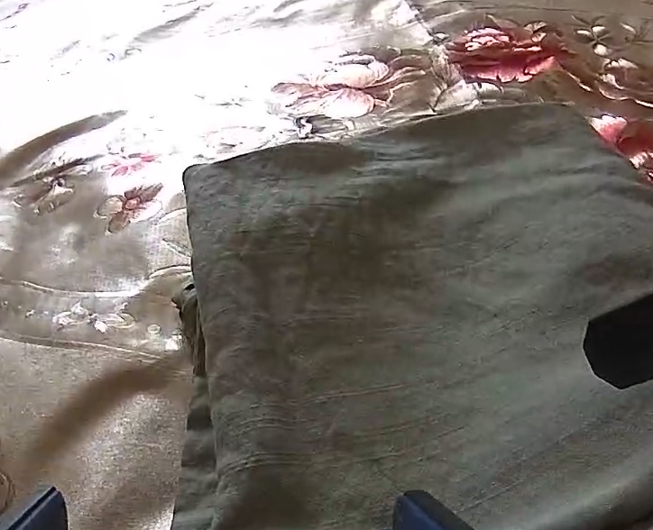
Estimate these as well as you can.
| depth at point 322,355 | 19 cm |
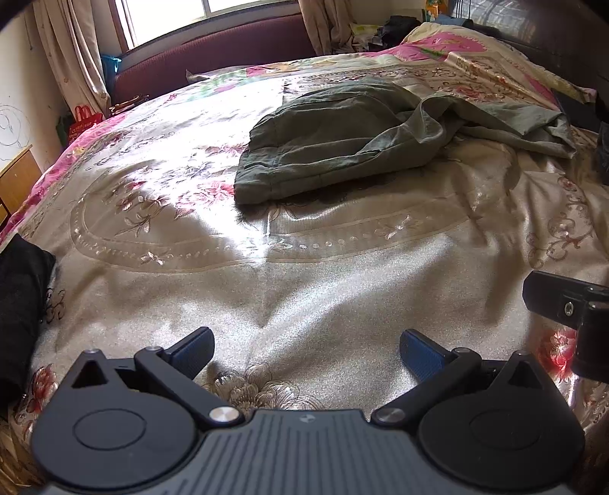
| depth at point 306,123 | 33 cm |
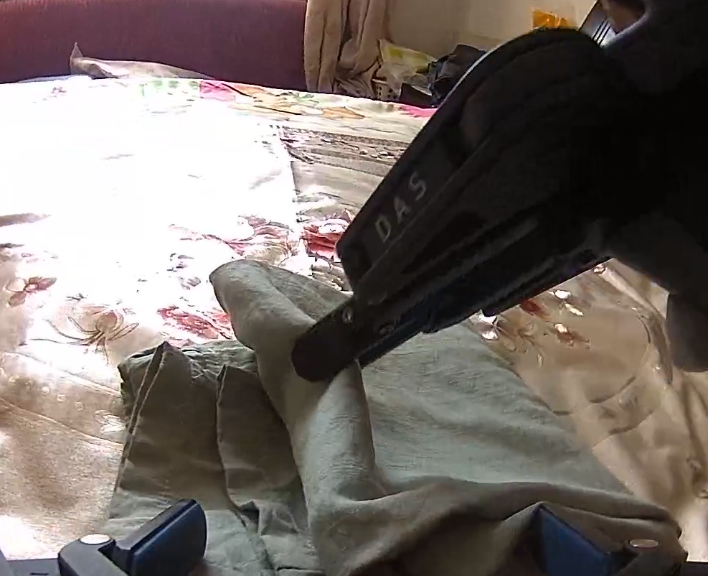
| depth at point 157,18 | 186 cm |
